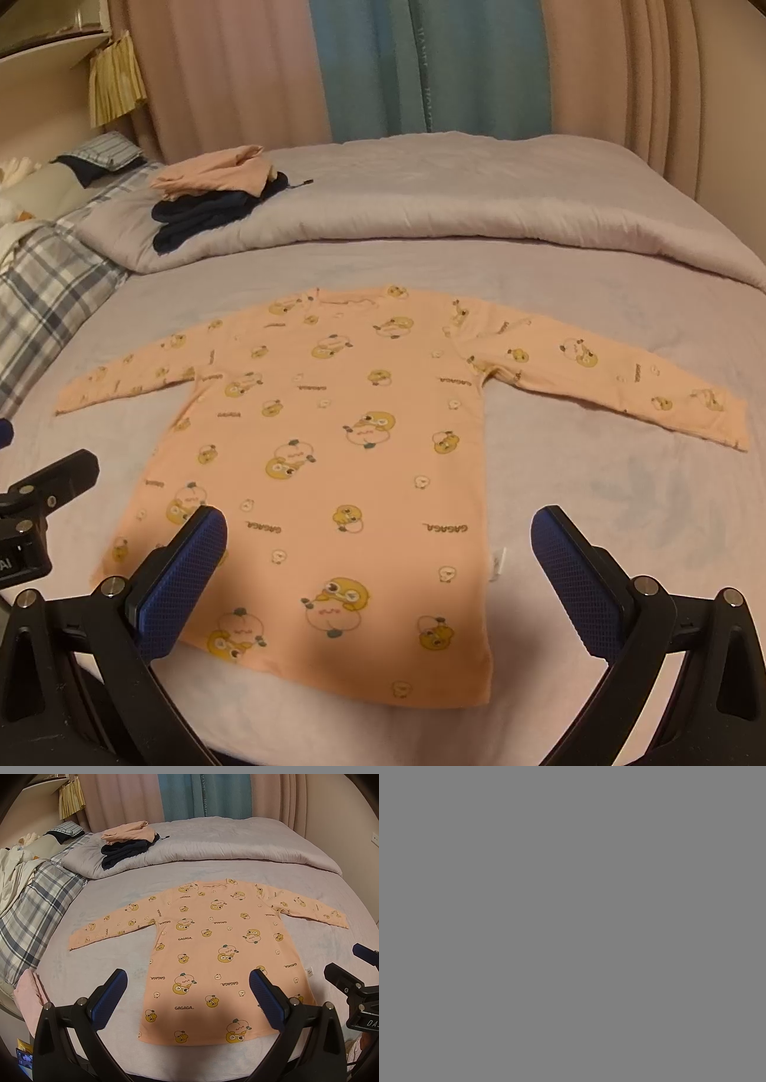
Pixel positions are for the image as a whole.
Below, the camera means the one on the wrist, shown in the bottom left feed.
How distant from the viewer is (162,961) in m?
0.310

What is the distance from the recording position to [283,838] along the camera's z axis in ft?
2.136

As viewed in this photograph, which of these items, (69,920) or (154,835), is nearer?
(69,920)

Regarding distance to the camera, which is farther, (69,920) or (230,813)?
(230,813)

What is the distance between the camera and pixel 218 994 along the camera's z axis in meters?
0.249

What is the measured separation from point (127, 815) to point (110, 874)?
0.819 meters

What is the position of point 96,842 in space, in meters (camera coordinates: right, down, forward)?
(-0.584, -0.537, 0.654)

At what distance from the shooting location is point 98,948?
35.0 cm

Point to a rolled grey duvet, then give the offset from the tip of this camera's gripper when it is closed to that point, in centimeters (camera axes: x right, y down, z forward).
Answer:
(225, 850), offset (15.1, -36.8, 41.2)

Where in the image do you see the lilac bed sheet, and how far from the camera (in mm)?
[106, 963], 319 mm

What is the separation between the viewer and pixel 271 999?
0.236ft

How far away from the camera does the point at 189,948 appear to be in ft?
1.068

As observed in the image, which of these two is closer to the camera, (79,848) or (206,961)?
(206,961)

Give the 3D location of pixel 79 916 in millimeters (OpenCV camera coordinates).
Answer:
(-435, -45, 456)

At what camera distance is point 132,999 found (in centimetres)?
26.0

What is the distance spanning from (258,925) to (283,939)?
7.6cm

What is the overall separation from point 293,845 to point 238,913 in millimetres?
637

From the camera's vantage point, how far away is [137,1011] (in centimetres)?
24.3

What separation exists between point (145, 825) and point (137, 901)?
0.467 meters
